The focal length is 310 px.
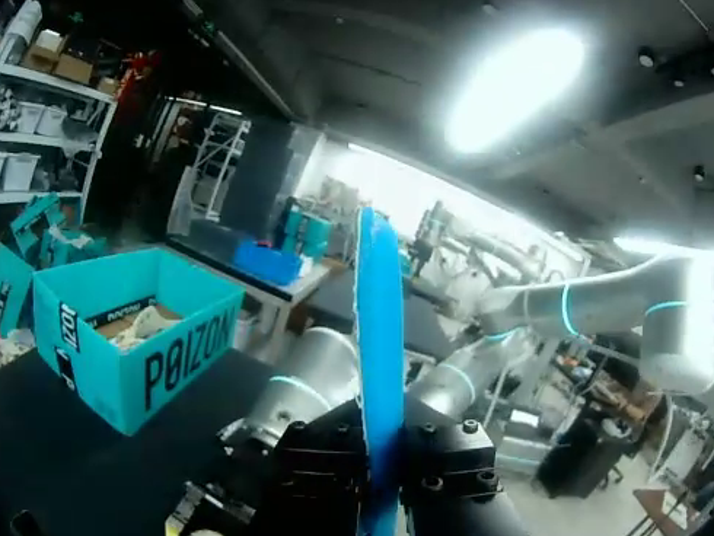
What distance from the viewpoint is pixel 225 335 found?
0.648 meters

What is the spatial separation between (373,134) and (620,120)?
4329mm

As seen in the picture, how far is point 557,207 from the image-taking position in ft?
15.904

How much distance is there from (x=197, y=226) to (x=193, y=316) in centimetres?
130.3

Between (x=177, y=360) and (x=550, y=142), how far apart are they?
4252 millimetres

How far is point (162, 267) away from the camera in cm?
69.6

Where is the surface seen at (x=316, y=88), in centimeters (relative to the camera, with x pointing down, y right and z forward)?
(-338.4, -81.1, 505.8)

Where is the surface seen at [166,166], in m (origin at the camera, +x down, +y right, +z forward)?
(-1.659, -3.088, 4.094)

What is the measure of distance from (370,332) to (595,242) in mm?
6116

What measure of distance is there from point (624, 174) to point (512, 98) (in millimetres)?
2115

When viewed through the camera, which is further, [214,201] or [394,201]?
[394,201]

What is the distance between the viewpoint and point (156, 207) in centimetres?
406.9

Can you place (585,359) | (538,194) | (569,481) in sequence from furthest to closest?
(538,194)
(585,359)
(569,481)

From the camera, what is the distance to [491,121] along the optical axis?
2.525 metres

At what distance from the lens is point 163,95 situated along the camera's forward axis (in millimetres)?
3527

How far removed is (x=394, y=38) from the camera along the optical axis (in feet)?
8.909

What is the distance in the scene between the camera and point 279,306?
1.396m

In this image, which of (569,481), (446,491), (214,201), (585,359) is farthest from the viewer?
(214,201)

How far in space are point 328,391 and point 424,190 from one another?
17.885 ft

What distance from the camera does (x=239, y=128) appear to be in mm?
4305

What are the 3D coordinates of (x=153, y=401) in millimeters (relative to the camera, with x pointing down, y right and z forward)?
(208, -339, 388)

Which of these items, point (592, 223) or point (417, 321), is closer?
point (417, 321)

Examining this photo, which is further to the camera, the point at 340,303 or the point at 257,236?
the point at 257,236
